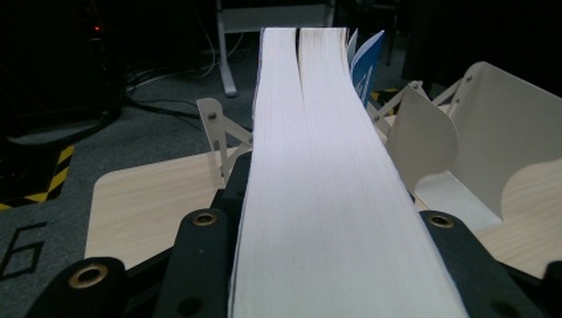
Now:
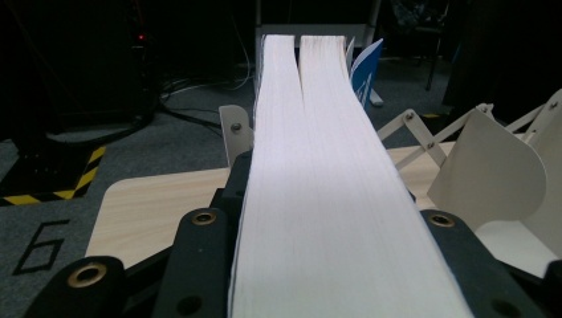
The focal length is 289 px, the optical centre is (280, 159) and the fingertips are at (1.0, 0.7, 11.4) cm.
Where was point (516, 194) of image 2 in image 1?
[440, 152]
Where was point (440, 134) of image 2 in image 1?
[384, 108]
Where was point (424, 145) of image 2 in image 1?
[371, 118]
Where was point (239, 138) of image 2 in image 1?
[215, 125]
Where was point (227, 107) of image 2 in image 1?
[204, 101]
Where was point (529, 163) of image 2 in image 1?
[447, 127]
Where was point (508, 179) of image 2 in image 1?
[435, 141]
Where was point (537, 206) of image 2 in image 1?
[454, 157]
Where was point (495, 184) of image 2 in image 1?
[426, 147]
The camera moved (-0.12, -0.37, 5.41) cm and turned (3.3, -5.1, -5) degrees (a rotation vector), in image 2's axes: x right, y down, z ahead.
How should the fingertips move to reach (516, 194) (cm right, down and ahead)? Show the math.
Match in image 1: (440, 152)
Lens distortion: small
Corrected for the turn = (440, 152) rotated by (-3.3, 5.1, 5) degrees = (475, 185)
Disparity in x = 475 - 516 = -41 px
Pixels from centre = 475 - 280 = 195 px
Depth = (focal length · move right - pixels from centre · move ahead) / disparity = (289 · (-0.12) - 195 · 5.41) / (-41) = (-34.68 - 1054.95) / (-41) = -1089.63 / (-41) = 26.6 cm
Right of the camera ≈ 21.9 cm
Down from the camera ≈ 3.2 cm
Offset = (right, down, depth) - fingertips = (21.9, 3.2, 26.6) - (1.0, 0.7, 11.4) = (20.9, 2.5, 15.2) cm
If I closed now, would that point be between the fingertips? no
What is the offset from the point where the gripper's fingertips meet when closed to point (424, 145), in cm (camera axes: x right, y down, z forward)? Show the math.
Match in image 1: (371, 118)
Lens distortion: small
Corrected for the turn = (371, 118) rotated by (-3.3, 5.1, 5) degrees = (402, 143)
Disparity in x = 402 - 424 = -22 px
Pixels from centre = 402 - 280 = 122 px
Depth = (focal length · move right - pixels from centre · move ahead) / disparity = (289 · (-0.12) - 122 · 5.41) / (-22) = (-34.68 - 660.02) / (-22) = -694.7 / (-22) = 31.6 cm
Right of the camera ≈ 15.9 cm
Down from the camera ≈ -1.6 cm
Offset = (right, down, depth) - fingertips = (15.9, -1.6, 31.6) - (1.0, 0.7, 11.4) = (14.9, -2.3, 20.2) cm
If I closed now, would that point be between the fingertips? no
